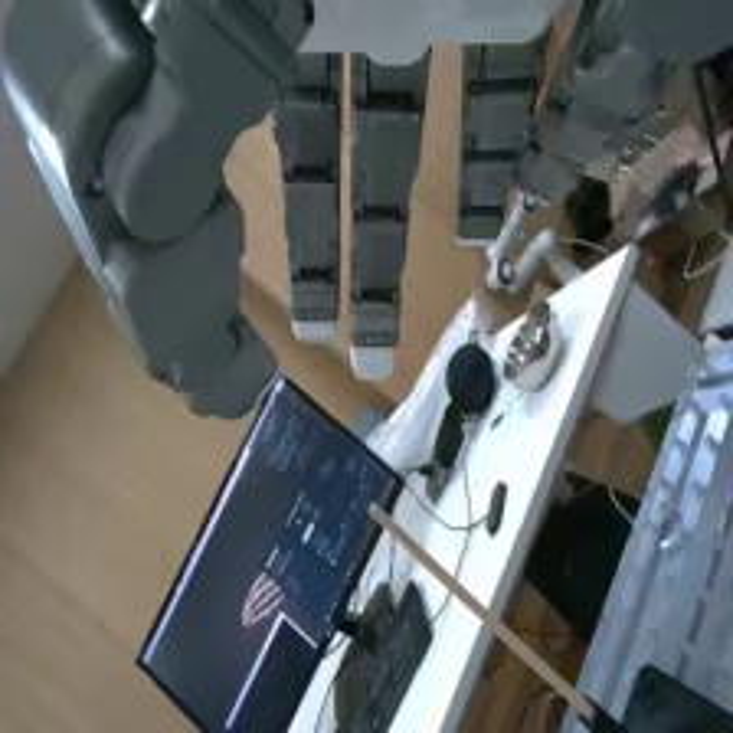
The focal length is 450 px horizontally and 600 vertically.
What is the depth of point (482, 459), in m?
0.833
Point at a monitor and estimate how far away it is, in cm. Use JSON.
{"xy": [273, 564], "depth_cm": 92.7}
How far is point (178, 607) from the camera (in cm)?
93.0
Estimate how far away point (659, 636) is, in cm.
26.9
